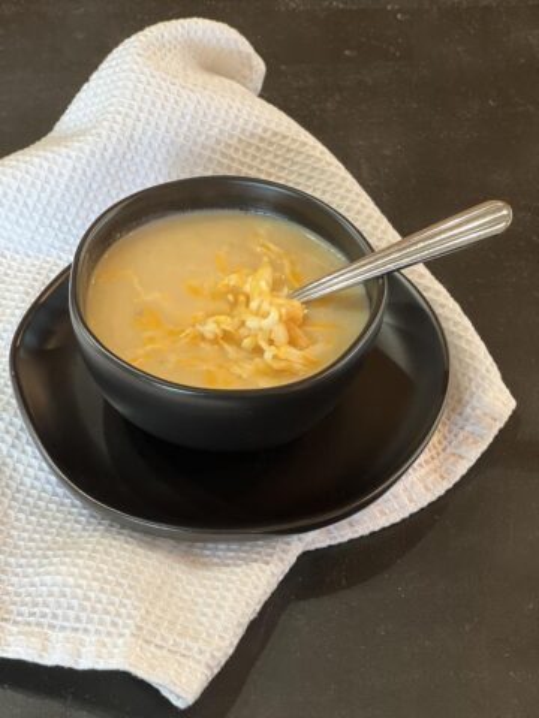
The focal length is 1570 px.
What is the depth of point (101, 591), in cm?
64.7
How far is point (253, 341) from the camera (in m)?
0.681
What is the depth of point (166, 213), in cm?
75.2
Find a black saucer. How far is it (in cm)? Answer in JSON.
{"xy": [232, 479], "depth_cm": 68.7}
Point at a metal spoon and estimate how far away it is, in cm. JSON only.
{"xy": [415, 249], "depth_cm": 70.0}
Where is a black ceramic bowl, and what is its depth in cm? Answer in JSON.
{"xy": [219, 404], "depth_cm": 64.5}
